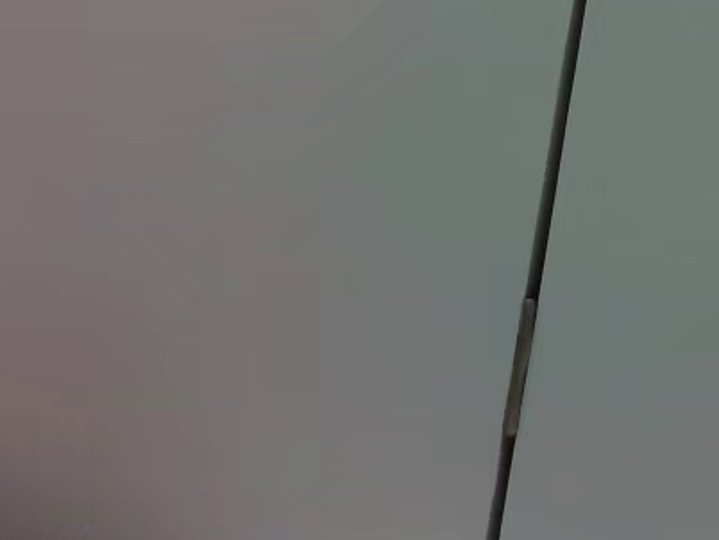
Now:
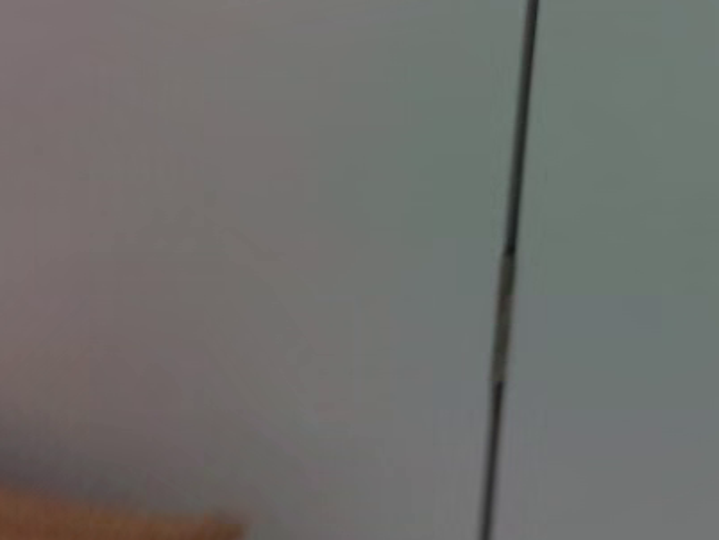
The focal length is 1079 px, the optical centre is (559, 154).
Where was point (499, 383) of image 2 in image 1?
[512, 435]
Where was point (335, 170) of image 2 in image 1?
[345, 195]
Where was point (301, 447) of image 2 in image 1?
[287, 497]
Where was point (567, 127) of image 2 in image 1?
[605, 161]
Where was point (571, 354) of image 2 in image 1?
[594, 407]
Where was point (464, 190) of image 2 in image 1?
[486, 223]
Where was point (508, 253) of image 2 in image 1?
[531, 293]
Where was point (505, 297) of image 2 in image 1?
[524, 341]
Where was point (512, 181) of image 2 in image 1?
[540, 216]
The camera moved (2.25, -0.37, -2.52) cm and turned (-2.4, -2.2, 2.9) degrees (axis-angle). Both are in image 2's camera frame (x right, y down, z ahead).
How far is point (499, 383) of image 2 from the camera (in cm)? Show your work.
Match in image 1: (512, 435)
Lens distortion: small
Corrected for the turn = (512, 435) rotated by (2.4, 2.2, -2.9) degrees = (567, 388)
Shift in x = 567 - 499 = 68 px
Pixels from centre = 567 - 559 = 8 px
Depth = (focal length * move right - pixels from centre * move ahead) / shift = (1079 * 2.25 - 8 * (-2.52)) / 68 = (2427.75 - (-20.16)) / 68 = 2447.91 / 68 = 36.0 cm
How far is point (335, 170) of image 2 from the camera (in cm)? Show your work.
Match in image 1: (345, 195)
Lens distortion: small
Corrected for the turn = (345, 195) rotated by (2.4, 2.2, -2.9) degrees = (389, 159)
Shift in x = 389 - 335 = 54 px
Pixels from centre = 389 - 559 = -170 px
Depth = (focal length * move right - pixels from centre * move ahead) / shift = (1079 * 2.25 - (-170) * (-2.52)) / 54 = (2427.75 - 428.4) / 54 = 1999.35 / 54 = 37.0 cm
